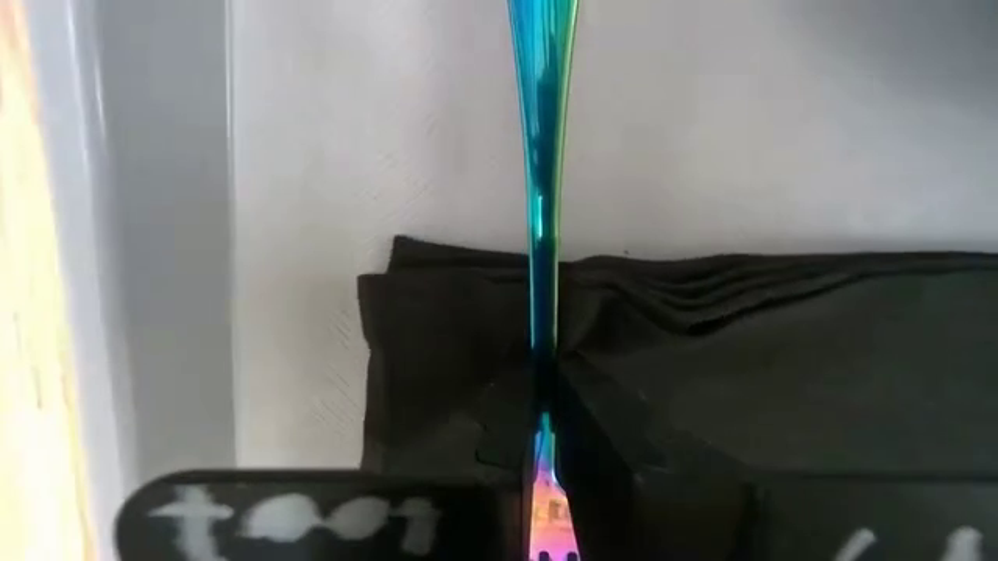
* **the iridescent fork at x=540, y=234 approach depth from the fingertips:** 17 mm.
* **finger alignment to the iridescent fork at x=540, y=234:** 2 mm left; 26 mm up.
